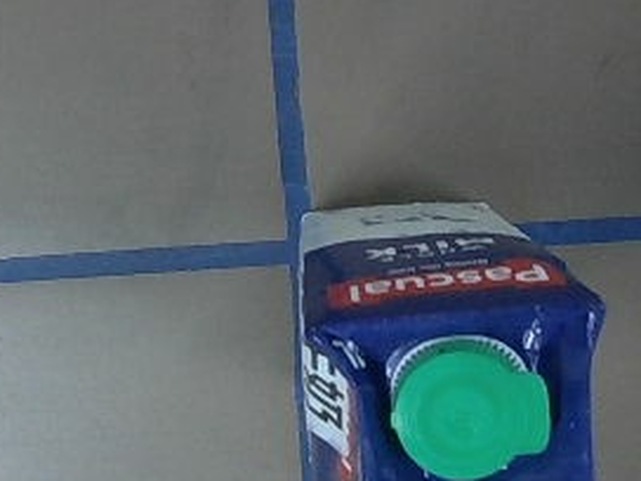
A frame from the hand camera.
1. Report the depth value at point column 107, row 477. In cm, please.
45.1 centimetres.
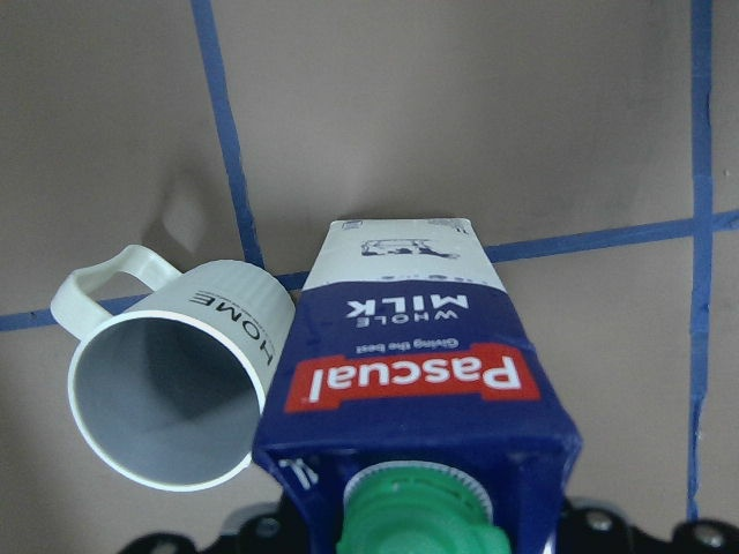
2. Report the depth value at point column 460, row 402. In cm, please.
12.2 centimetres.
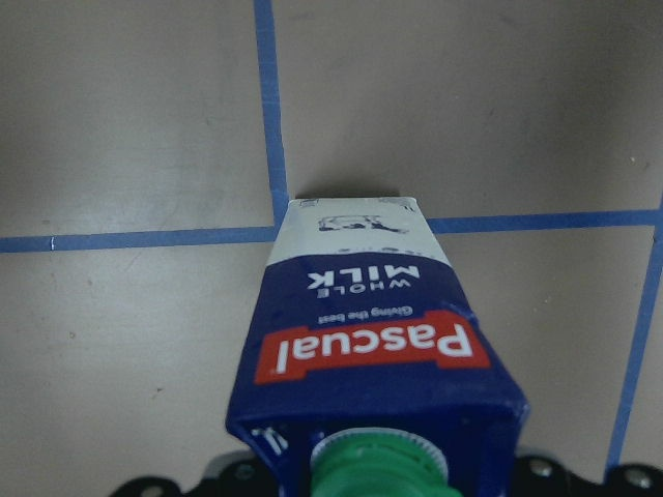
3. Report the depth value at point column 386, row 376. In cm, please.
12.3 centimetres.
